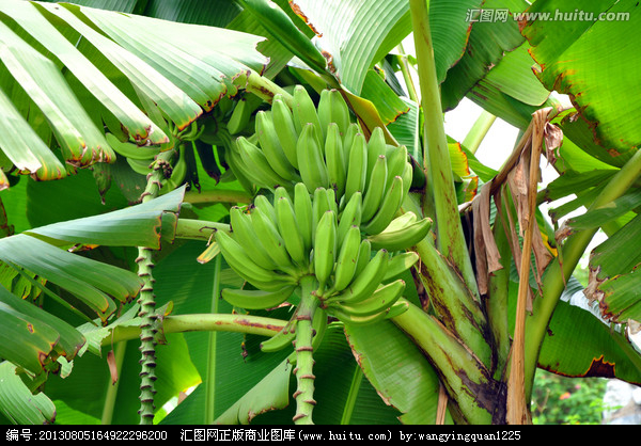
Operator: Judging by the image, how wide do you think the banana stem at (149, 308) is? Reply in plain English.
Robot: About 0.03 metres, judging by the image.
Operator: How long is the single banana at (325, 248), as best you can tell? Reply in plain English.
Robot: 0.13 metres or so.
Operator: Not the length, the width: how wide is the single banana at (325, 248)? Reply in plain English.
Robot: 0.03 metres wide.
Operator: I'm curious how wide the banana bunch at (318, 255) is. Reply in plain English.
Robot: Best guess: 0.34 metres.
